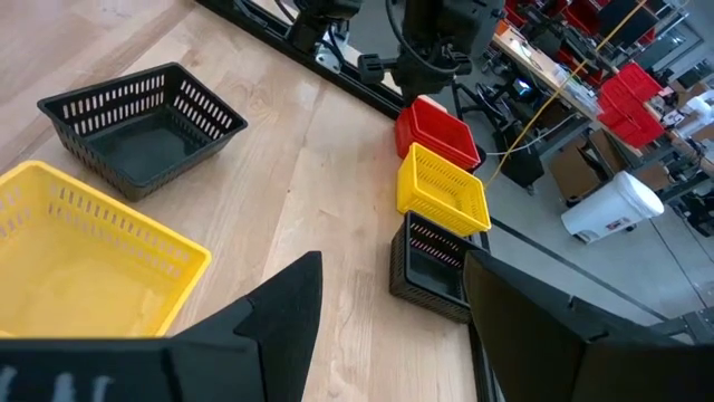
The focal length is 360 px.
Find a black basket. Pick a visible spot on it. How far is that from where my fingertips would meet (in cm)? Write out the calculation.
Where the fingertips would meet: at (394, 264), depth: about 10.9 cm
Black basket: at (142, 123), depth: about 40.0 cm
Forward = object depth - fingertip depth = 40.0 - 10.9 = 29.1 cm
Right of the fingertips: about -25.3 cm
Down from the fingertips: about -10.7 cm
Distance = sqrt(forward^2 + right^2 + down^2) = sqrt(29.1^2 + (-25.3)^2 + (-10.7)^2) = 40.0 cm
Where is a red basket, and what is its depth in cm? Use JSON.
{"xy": [452, 132], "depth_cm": 73.1}
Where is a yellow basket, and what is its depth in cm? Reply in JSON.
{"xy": [103, 271], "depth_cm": 29.7}
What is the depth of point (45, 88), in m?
0.361
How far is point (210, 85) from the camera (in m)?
0.492
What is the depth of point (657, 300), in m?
3.191
